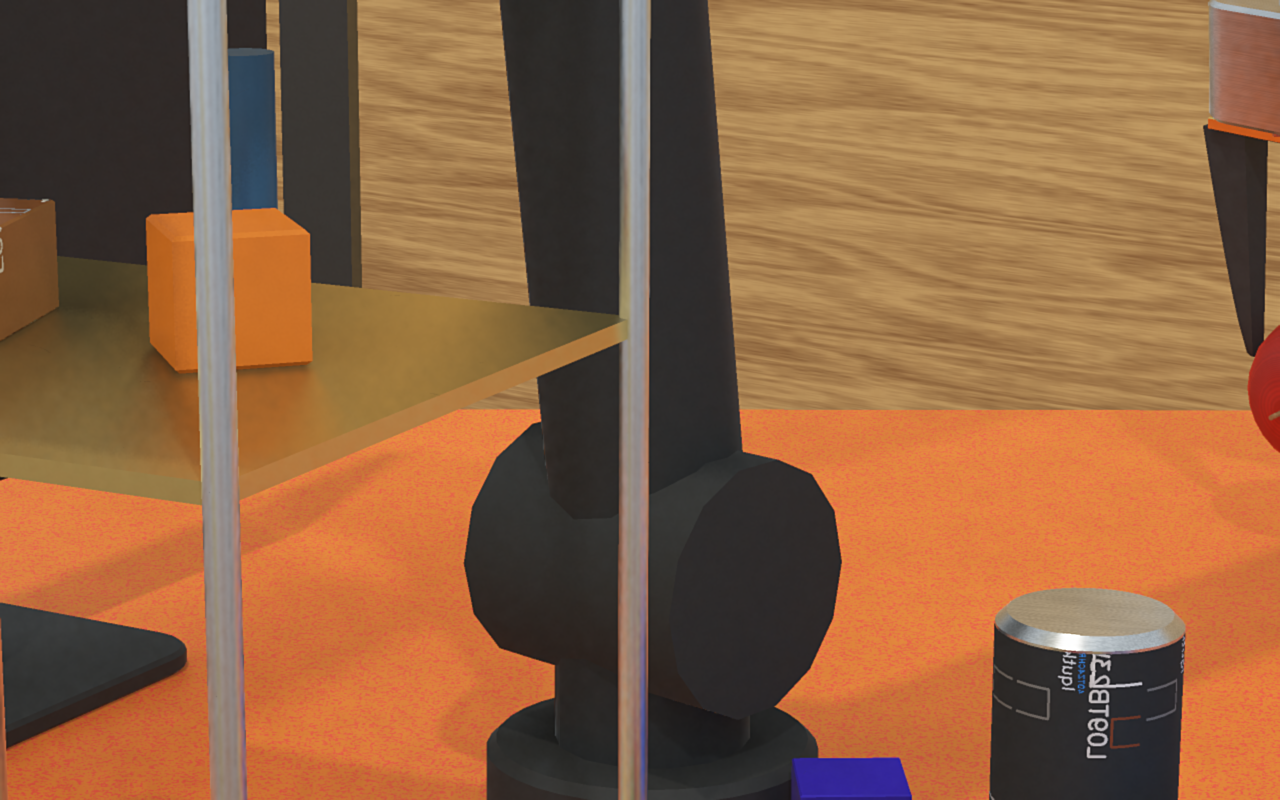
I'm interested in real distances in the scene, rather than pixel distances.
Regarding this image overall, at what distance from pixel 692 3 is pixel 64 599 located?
0.553 meters

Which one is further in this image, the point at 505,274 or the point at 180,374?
the point at 505,274

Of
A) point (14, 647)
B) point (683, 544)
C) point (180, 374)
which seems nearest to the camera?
point (180, 374)

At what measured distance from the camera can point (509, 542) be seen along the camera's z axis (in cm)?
121.5

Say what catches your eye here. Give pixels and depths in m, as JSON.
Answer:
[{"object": "block", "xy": [257, 289], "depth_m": 0.932}]

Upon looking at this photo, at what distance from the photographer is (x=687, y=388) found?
1.173 metres

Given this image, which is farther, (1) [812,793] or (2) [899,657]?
(2) [899,657]

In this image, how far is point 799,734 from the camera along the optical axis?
1249 millimetres

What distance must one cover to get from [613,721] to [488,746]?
6.1cm

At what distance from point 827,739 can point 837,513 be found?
36.2 centimetres

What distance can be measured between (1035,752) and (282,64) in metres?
1.877

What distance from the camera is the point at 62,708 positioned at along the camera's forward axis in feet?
4.463

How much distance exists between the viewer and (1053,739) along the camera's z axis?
43.02 inches

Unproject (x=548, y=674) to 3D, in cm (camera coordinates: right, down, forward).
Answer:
(-4.1, 12.3, 143.2)

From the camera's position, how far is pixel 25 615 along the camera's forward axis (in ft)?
4.865

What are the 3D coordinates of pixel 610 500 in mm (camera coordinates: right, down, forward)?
(-11, 37, 1184)

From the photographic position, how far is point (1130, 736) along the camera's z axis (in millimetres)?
1090

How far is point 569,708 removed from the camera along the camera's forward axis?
122.4 centimetres
